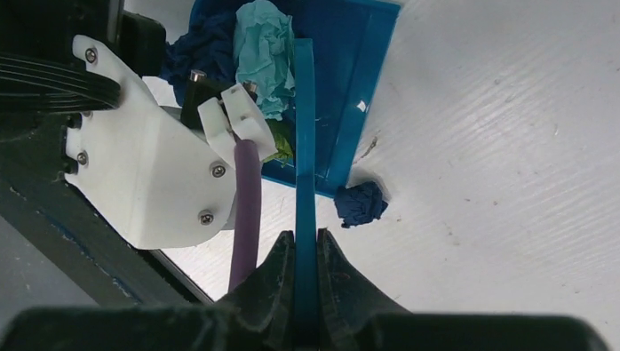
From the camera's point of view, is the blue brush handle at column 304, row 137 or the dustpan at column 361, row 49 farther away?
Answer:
dustpan
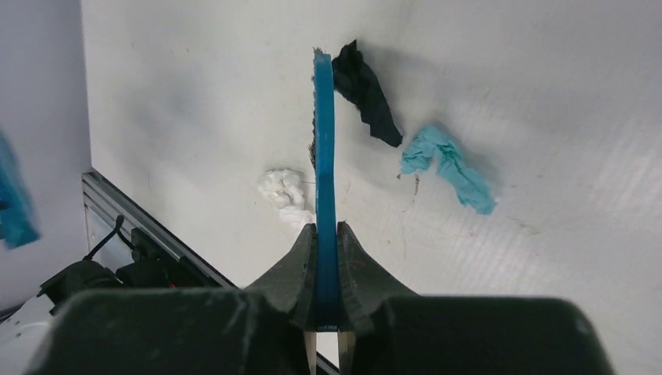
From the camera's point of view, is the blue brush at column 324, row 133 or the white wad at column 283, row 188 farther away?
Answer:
white wad
